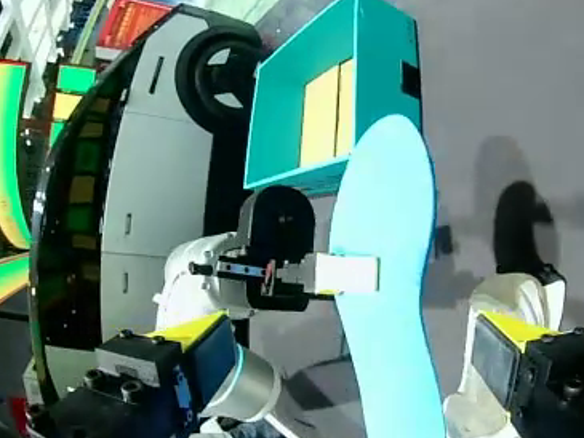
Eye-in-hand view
### Distance of the spot at (79, 294) from the lens? A rough figure will do. Tell me briefly.
Looking through the camera, the spot at (79, 294) is about 86 inches away.

### Camera distance of the spot at (432, 40)? A rough figure will do. Tell me briefly.
From where the picture was taken, the spot at (432, 40) is about 19 inches away.

### Please give distance of the spot at (74, 210) from the spot at (79, 294). A rough figure will do. Tell me briefly.
Measured in 3D, the distance from the spot at (74, 210) to the spot at (79, 294) is 25 inches.

### How far from the camera would you say the spot at (239, 382) is? A rough figure will do. Tell me briefly.
The spot at (239, 382) is at a depth of 15 inches.

### Check whether the spot at (74, 210) lies at a greater depth than the spot at (335, 24). (yes/no)
yes

